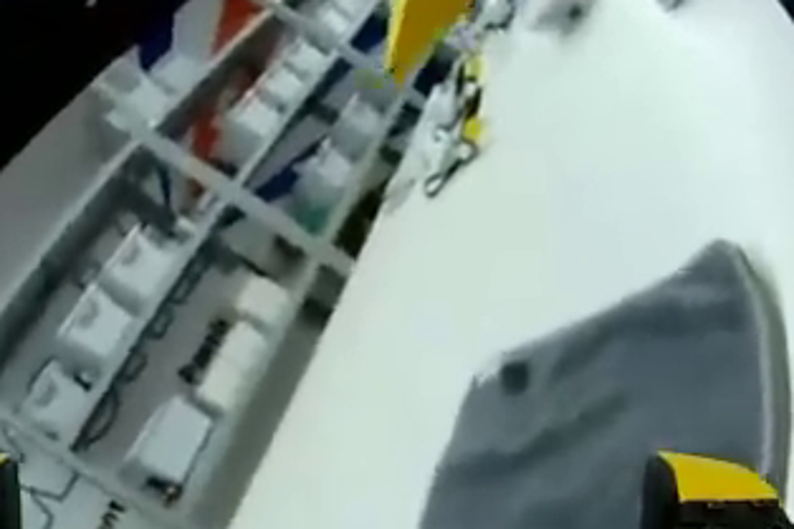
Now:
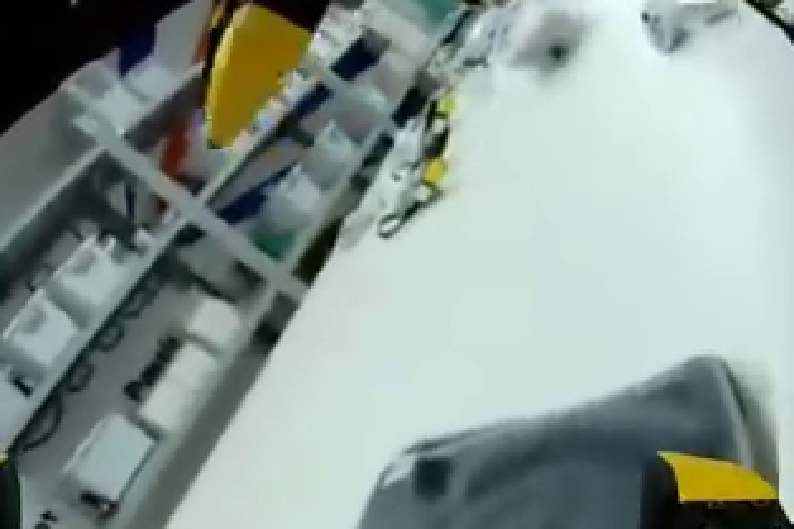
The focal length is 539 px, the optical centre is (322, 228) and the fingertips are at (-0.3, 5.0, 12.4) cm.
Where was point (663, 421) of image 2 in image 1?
[695, 294]
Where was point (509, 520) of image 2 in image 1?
[586, 395]
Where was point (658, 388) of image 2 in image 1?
[688, 270]
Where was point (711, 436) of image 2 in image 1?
[732, 297]
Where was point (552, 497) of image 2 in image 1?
[618, 367]
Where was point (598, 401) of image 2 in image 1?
[643, 289]
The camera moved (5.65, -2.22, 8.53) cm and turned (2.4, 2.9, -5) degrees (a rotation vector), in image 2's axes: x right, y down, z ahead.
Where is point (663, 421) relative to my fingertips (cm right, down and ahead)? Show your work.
Same point in image 1: (695, 294)
Lens distortion: too large to triangulate
Estimated depth ≈ 22.9 cm
Right of the camera ≈ 18.0 cm
Down from the camera ≈ 10.2 cm
From the fingertips = (right, down, depth) - fingertips = (18.0, 10.2, 22.9) - (-0.3, 5.0, 12.4) = (18.3, 5.2, 10.5) cm
Between the fingers? no
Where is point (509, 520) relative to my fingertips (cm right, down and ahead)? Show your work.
Same point in image 1: (586, 395)
Lens distortion: too large to triangulate
Estimated depth ≈ 28.5 cm
Right of the camera ≈ 11.6 cm
Down from the camera ≈ 18.2 cm
From the fingertips = (right, down, depth) - fingertips = (11.6, 18.2, 28.5) - (-0.3, 5.0, 12.4) = (11.9, 13.2, 16.1) cm
Between the fingers? no
